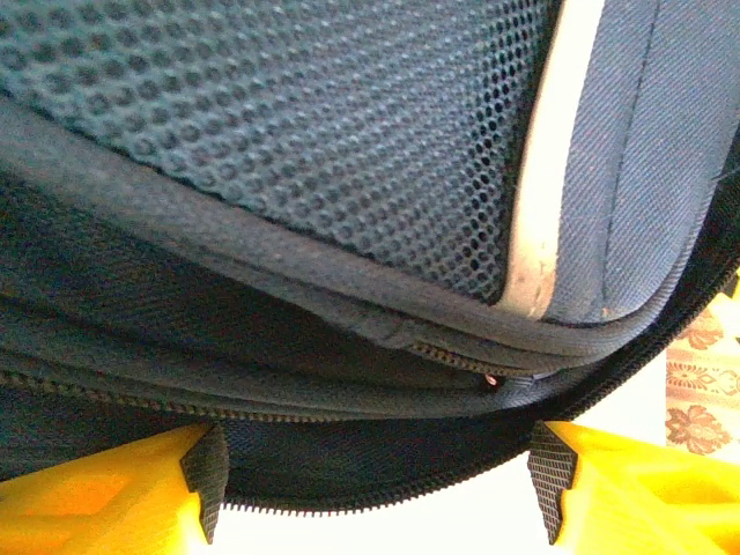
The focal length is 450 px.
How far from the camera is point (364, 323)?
0.06m

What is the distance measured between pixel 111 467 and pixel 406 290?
0.06 metres

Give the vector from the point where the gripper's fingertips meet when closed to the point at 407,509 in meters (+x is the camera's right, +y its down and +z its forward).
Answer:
(0.016, 0.087, 0.142)

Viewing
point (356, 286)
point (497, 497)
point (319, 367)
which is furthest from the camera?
point (497, 497)

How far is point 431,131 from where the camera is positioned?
65 millimetres

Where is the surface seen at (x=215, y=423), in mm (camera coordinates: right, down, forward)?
(-32, 29, 90)

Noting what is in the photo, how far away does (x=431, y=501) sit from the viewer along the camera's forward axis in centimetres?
25.0

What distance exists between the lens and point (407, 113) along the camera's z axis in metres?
0.06

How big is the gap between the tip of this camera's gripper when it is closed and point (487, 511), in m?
0.24

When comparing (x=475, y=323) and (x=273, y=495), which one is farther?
(x=273, y=495)

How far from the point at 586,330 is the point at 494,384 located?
0.02 m

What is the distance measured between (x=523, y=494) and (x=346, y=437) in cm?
27.3

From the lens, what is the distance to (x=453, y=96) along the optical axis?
0.07 meters

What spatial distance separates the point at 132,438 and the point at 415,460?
0.06m

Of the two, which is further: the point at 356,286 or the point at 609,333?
the point at 609,333

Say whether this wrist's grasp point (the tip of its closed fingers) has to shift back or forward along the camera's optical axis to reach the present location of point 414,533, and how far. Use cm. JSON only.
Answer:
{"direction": "forward", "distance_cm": 14.7}

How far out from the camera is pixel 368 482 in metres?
0.10

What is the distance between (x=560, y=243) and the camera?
0.07 metres

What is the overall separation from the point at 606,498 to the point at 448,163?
55 mm

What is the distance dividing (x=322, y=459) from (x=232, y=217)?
0.07 metres

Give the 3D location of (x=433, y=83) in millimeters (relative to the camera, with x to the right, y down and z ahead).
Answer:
(8, -28, 65)

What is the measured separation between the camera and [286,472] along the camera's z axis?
0.324 feet

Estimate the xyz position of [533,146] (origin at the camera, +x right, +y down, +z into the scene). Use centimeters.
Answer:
(2.6, -2.1, 7.2)

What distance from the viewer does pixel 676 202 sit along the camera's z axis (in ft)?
0.30

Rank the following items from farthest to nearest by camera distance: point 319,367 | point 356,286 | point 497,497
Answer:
point 497,497 > point 319,367 > point 356,286

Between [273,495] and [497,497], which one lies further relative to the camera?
[497,497]

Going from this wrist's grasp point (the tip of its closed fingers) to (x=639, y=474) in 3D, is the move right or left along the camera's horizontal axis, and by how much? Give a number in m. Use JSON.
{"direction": "right", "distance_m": 0.040}
